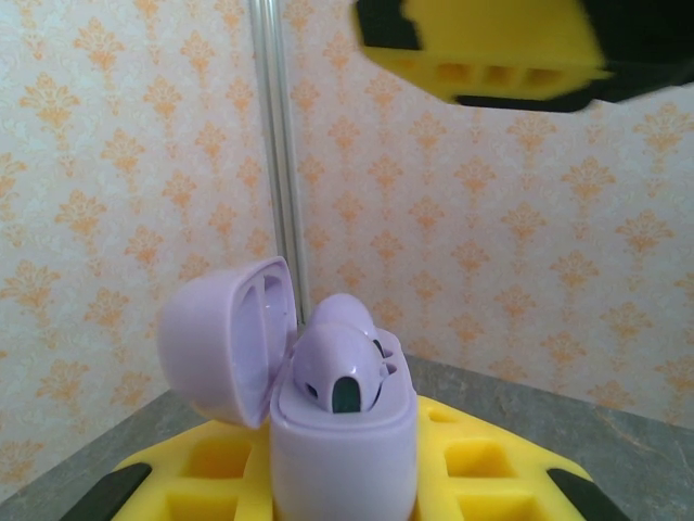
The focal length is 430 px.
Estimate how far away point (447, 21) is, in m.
0.110
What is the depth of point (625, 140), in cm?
50.0
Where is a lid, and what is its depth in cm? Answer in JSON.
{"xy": [228, 326], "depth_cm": 5.6}
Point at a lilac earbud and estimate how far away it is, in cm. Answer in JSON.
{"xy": [341, 371], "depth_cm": 5.7}
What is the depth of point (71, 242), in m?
0.493
